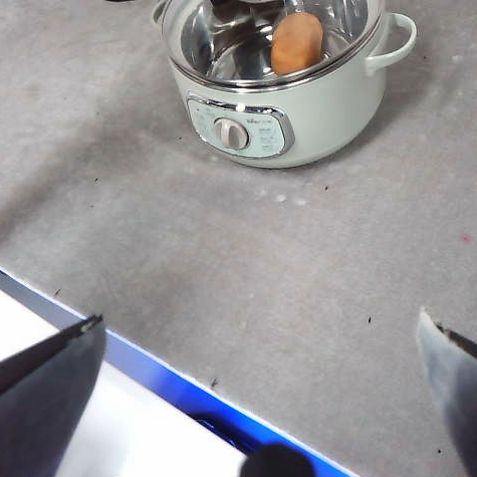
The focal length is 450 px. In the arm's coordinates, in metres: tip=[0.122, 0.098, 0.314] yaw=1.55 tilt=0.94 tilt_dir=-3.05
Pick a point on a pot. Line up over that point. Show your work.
Pot: at (283, 110)
Spot straight below the gripper: (320, 456)
Gap right in the image ~ -0.015 m
Gap up in the image ~ 0.295 m
Image right, in the arm's axes = (cos(yaw), sin(yaw)) = (cos(1.55), sin(1.55)) = (0.021, 1.000)
Image up, in the arm's axes = (-sin(yaw), cos(yaw)) = (-1.000, 0.021)
Move = gap right * image right + gap up * image up = -0.015 * (0.021, 1.000) + 0.295 * (-1.000, 0.021) = (-0.295, -0.009) m
New position = tip + move = (0.122, 0.098) + (-0.295, -0.009) = (-0.173, 0.089) m
Length of the move = sqrt((-0.295)**2 + (-0.009)**2) = 0.295 m
Lined up before the move (within 0.02 m)? 0.295 >= 0.02, so no
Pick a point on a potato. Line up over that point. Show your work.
Potato: at (297, 42)
Spot straight below the gripper: (320, 456)
Gap right in the image ~ 0.001 m
Gap up in the image ~ 0.407 m
Image right, in the arm's axes = (cos(yaw), sin(yaw)) = (cos(1.55), sin(1.55)) = (0.021, 1.000)
Image up, in the arm's axes = (-sin(yaw), cos(yaw)) = (-1.000, 0.021)
Move = gap right * image right + gap up * image up = 0.001 * (0.021, 1.000) + 0.407 * (-1.000, 0.021) = (-0.407, 0.010) m
New position = tip + move = (0.122, 0.098) + (-0.407, 0.010) = (-0.285, 0.108) m
Length of the move = sqrt((-0.407)**2 + 0.010**2) = 0.407 m
Lined up before the move (within 0.02 m)? 0.407 >= 0.02, so no
